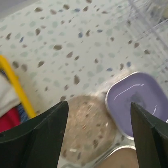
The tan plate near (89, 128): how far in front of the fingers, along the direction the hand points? 3.3 inches.
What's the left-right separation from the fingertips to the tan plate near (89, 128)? 1.4 inches left.
